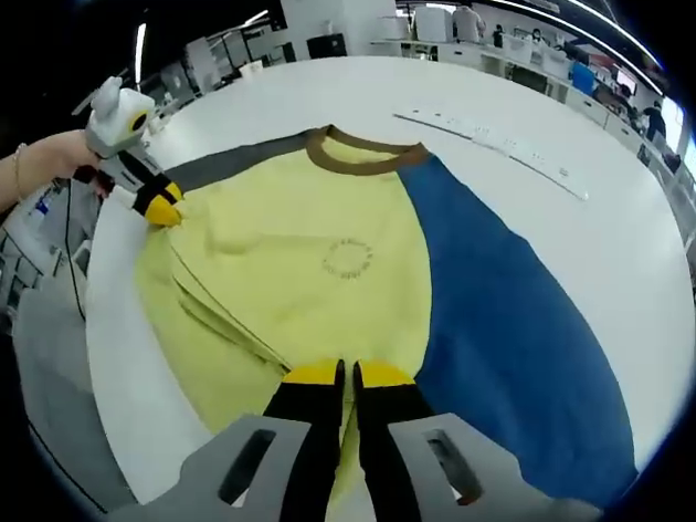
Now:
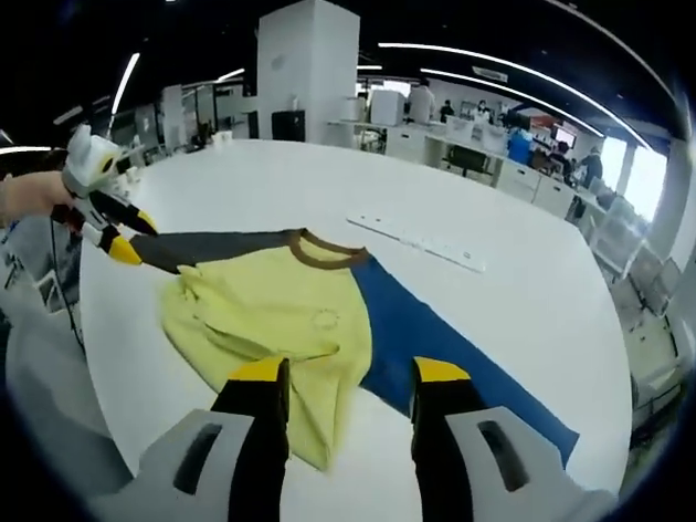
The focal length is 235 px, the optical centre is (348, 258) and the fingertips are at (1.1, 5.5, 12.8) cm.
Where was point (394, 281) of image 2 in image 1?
[469, 193]
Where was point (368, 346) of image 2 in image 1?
[424, 307]
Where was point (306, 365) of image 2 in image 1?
[306, 338]
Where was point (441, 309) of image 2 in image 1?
[543, 247]
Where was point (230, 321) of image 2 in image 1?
[206, 272]
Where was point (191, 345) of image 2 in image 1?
[158, 310]
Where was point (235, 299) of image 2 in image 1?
[219, 237]
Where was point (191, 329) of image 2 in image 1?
[162, 287]
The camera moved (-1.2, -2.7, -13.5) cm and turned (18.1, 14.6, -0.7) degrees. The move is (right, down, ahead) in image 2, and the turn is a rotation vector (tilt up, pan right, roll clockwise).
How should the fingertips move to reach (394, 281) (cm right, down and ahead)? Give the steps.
In image 1: (469, 193)
Lens distortion: too large to triangulate
Depth: about 35.1 cm
Right of the camera = (x - centre x) * depth / focal length = (394 - 348) * 35.1 / 235 = 6.9 cm
Down from the camera = (y - centre y) * depth / focal length = (281 - 258) * 35.1 / 235 = 3.4 cm
Offset = (right, down, depth) - fingertips = (6.9, 3.4, 35.1) - (1.1, 5.5, 12.8) = (5.8, -2.1, 22.3) cm
Between the fingers? no
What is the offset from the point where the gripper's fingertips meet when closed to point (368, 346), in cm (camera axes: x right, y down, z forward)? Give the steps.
In image 1: (424, 307)
Lens distortion: small
Without the rotation = (424, 307) rotated by (-18.1, -14.6, 0.7) degrees = (365, 389)
Parallax in y = 389 - 346 = 43 px
Pixels from centre = 389 - 258 = 131 px
Depth = (focal length * move down - pixels from centre * move ahead) / parallax = (235 * (-2.7) - 131 * (-13.5)) / 43 = (-634.5 - (-1768.5)) / 43 = 1134 / 43 = 26.4 cm
Right of the camera: about 2.4 cm
Down from the camera: about 10.5 cm
Offset = (right, down, depth) - fingertips = (2.4, 10.5, 26.4) - (1.1, 5.5, 12.8) = (1.3, 5.0, 13.6) cm
Between the fingers? no
